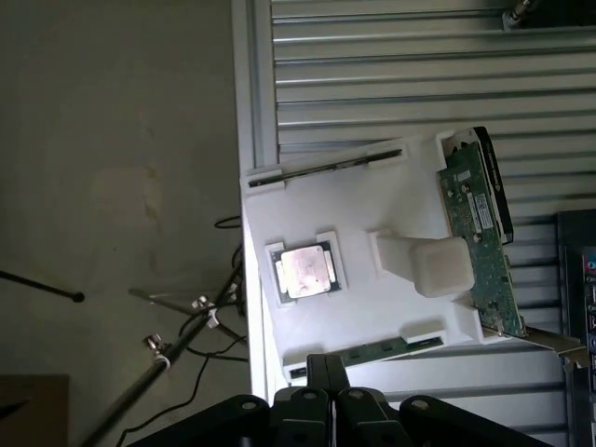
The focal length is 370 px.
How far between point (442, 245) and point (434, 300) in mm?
160

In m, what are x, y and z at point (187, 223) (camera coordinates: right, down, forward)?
(-0.362, -0.013, 1.210)

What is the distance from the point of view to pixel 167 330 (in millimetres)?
1205

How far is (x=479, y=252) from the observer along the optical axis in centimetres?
29.0

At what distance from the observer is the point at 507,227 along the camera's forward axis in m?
0.265

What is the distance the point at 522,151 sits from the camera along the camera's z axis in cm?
34.8

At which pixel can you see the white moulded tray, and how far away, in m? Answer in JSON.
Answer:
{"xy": [368, 306], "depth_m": 0.337}

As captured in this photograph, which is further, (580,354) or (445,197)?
(445,197)

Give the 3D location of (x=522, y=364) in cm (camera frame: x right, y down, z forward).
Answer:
(21.5, 13.0, 34.5)

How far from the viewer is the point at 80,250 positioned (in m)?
1.221

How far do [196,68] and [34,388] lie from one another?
1.122m

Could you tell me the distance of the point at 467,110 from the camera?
349 millimetres

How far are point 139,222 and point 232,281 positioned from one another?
507 mm

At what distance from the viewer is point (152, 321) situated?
47.53 inches

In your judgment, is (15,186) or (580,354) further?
(15,186)

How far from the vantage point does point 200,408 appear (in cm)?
120.0

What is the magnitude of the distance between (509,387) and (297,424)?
34.2 cm

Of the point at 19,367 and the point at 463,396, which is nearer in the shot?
the point at 463,396

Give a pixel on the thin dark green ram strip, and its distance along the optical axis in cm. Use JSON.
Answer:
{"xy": [391, 345], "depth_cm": 32.5}
